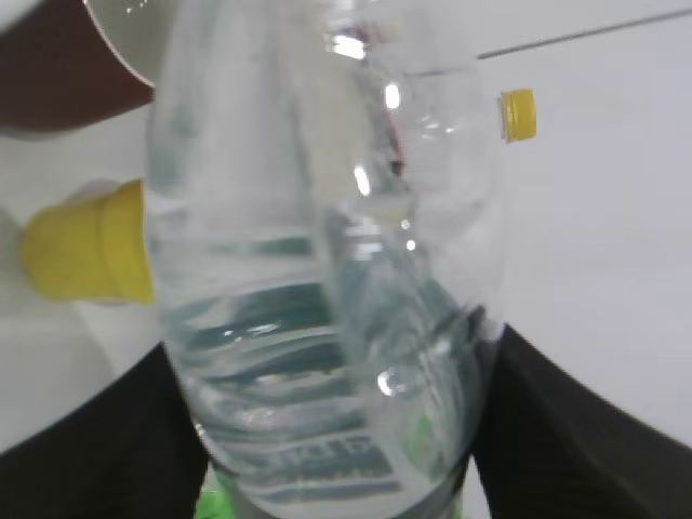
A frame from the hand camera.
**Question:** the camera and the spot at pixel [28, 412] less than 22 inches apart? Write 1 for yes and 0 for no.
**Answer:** 1

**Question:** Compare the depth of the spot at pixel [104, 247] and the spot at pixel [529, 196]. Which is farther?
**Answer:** The spot at pixel [529, 196]

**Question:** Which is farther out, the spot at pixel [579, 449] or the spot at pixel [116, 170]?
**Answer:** The spot at pixel [116, 170]

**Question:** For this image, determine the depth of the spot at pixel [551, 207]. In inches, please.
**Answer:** 17.6 inches

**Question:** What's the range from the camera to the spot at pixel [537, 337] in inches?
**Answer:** 18.2 inches

